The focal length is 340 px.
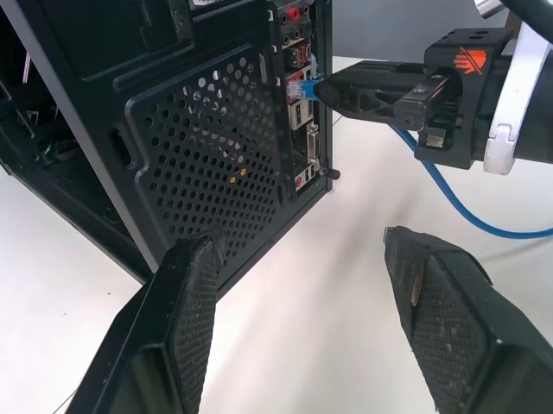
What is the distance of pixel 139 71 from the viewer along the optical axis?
0.501 ft

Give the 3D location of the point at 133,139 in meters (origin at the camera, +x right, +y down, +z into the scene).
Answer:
(-0.069, -0.033, 0.164)

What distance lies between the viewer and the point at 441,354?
70 mm

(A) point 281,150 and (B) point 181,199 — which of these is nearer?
(B) point 181,199

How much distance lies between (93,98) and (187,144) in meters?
0.055

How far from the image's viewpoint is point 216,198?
22.6cm

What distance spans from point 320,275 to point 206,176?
13.1 cm

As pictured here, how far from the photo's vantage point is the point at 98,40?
135mm

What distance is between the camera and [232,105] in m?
0.203

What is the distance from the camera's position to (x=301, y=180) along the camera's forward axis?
304 millimetres

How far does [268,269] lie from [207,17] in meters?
0.195

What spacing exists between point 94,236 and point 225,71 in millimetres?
233

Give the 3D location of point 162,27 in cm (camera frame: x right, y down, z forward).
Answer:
(-5.2, -8.3, 15.4)

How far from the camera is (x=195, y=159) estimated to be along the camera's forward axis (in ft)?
0.651

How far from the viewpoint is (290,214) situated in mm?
309

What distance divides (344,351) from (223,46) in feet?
0.675

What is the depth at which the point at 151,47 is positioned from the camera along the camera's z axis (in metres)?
0.153

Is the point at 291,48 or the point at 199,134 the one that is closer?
the point at 199,134

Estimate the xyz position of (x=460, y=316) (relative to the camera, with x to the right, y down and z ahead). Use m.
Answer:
(0.034, 0.020, 0.063)

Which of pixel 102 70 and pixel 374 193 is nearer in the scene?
pixel 102 70

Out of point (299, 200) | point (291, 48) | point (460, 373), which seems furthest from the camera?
point (299, 200)

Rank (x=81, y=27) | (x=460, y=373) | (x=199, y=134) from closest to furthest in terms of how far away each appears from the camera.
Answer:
(x=460, y=373) < (x=81, y=27) < (x=199, y=134)

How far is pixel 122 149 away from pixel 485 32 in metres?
0.178
